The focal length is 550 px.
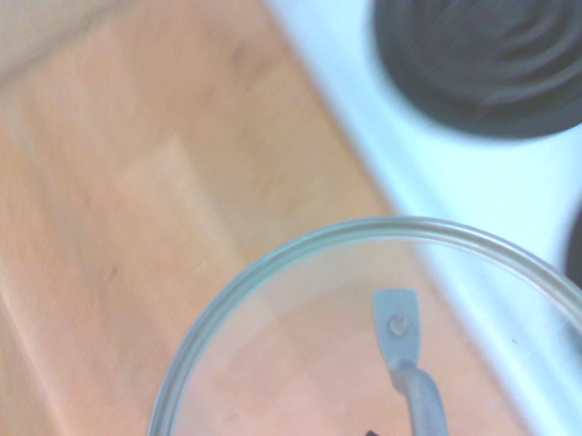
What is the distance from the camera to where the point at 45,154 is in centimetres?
40.1

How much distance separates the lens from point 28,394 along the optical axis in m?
0.367

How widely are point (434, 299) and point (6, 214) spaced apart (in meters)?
0.300

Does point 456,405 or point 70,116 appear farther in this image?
point 70,116

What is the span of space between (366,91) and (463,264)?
0.134 metres

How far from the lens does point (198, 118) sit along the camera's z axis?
15.46 inches

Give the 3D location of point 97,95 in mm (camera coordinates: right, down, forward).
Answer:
(-142, -86, 407)

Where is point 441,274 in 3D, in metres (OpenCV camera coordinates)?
(0.095, 0.039, 0.350)

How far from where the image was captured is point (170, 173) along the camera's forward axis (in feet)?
1.267

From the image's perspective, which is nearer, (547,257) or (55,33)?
(547,257)

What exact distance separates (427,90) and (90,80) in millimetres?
243

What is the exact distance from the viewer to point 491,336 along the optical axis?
0.341 meters

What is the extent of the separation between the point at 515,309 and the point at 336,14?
0.233 meters

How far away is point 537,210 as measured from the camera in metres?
0.350

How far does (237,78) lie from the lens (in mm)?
395

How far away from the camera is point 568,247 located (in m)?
0.343

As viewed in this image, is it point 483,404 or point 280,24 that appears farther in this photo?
point 280,24

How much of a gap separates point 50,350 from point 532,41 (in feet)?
1.237

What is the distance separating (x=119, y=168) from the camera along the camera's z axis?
0.392m

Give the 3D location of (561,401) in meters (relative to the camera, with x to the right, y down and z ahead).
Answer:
(0.159, 0.111, 0.329)

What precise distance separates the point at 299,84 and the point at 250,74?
3.7cm
